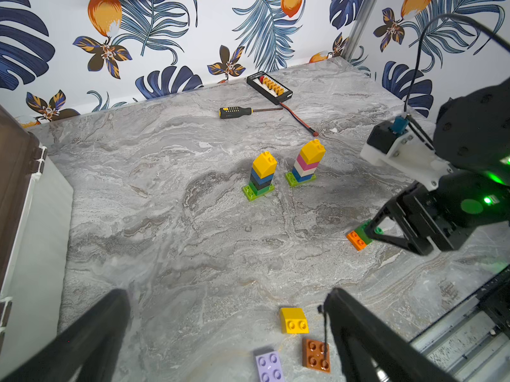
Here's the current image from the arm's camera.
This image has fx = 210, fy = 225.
* **L/R of the yellow top brick at <312, 152> w.r.t. gripper:** right
* **fingertip plane to the yellow top brick at <312, 152>:** 335 millimetres
* **jaw tips to the purple brick at <267, 361> forward along the tool axis:** 93 millimetres
* **pre-approach fingertip alignment for the purple brick at <267, 361>:** right by 55 millimetres, then down by 249 millimetres
